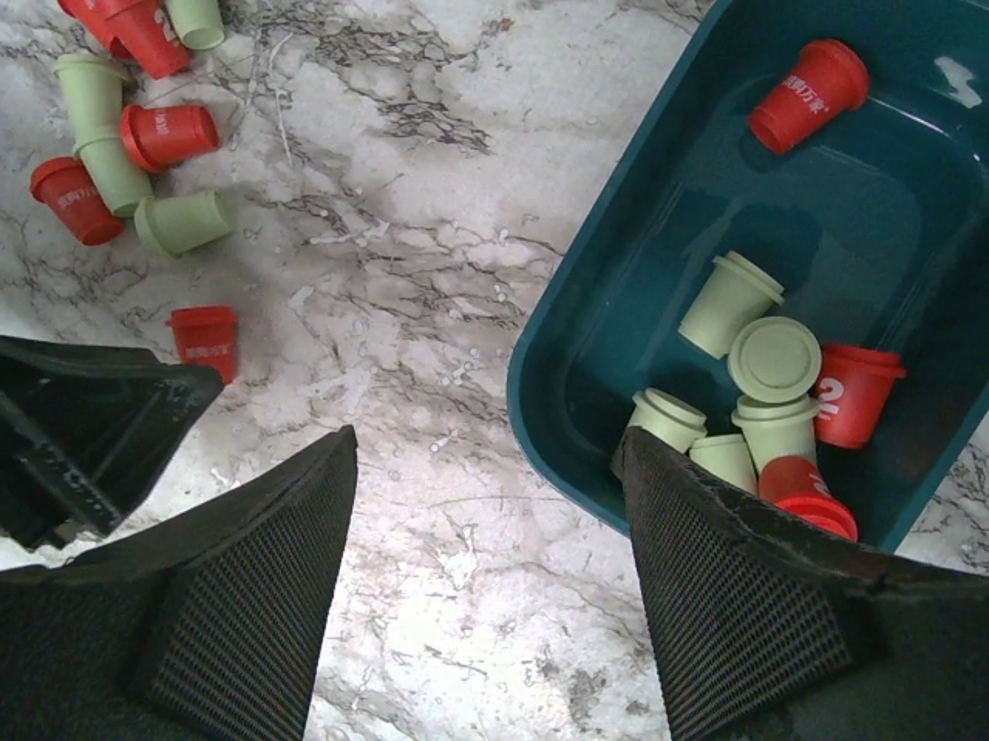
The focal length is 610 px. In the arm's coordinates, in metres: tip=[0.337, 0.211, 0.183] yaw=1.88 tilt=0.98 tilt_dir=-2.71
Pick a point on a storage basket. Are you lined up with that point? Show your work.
Storage basket: pixel (618, 203)
Going straight down, the gripper lands at: (528, 439)
Offset right in the picture ≈ 0.040 m
Offset up in the picture ≈ 0.101 m
Picture right, in the arm's axes = (cos(yaw), sin(yaw)) = (cos(1.88), sin(1.88)) = (-0.304, 0.953)
Picture up, in the arm's axes = (-sin(yaw), cos(yaw)) = (-0.953, -0.304)
Move = offset right × picture right + offset up × picture up = 0.040 × (-0.304, 0.953) + 0.101 × (-0.953, -0.304) = (-0.108, 0.007) m
New position = tip + move = (0.337, 0.211) + (-0.108, 0.007) = (0.229, 0.218) m
Distance to move = √((-0.108)² + 0.007²) = 0.108 m
Lined up (within 0.02 m)? 0.108 ≥ 0.02, so no
